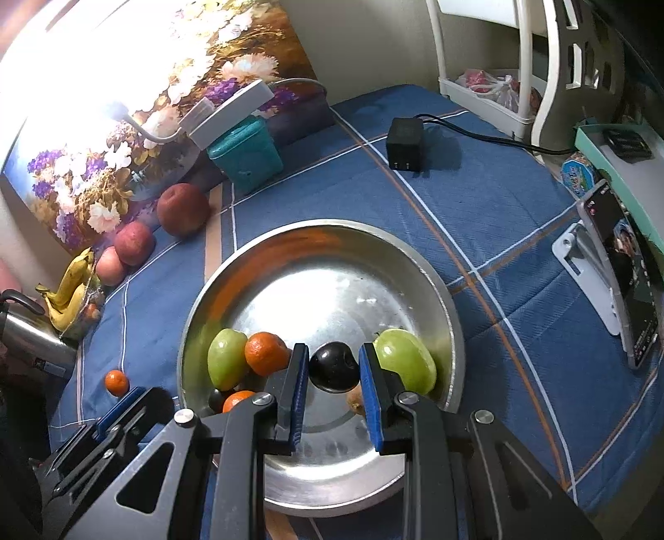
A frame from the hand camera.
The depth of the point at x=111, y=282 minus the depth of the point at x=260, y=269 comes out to 4 inches.
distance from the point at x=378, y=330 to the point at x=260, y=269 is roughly 5 inches
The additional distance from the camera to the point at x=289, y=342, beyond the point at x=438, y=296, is 2 inches.
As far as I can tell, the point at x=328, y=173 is 12 inches from the camera.
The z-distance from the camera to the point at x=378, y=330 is 8 inches.
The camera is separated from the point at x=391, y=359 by 6 inches.
